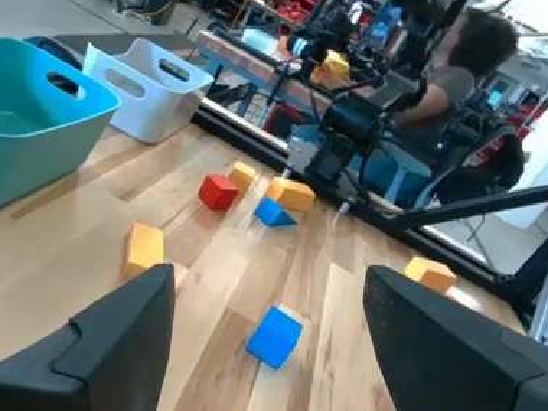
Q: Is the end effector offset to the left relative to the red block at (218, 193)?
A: No
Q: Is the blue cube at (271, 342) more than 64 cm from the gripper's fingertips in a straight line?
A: No
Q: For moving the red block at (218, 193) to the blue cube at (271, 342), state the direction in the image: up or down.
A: Down
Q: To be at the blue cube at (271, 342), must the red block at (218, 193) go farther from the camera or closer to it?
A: Closer
